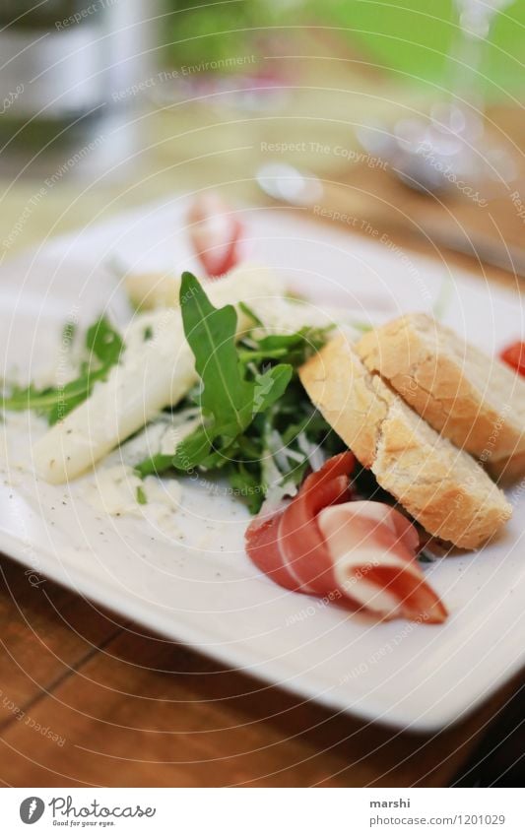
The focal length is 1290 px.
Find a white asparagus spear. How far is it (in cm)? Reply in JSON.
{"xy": [140, 384], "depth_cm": 41.0}
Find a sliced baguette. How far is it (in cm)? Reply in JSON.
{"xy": [404, 449], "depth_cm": 36.9}
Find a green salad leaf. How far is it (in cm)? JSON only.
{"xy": [248, 403], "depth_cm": 38.0}
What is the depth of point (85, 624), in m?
0.340
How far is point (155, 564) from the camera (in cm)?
35.5
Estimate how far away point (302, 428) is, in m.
0.402
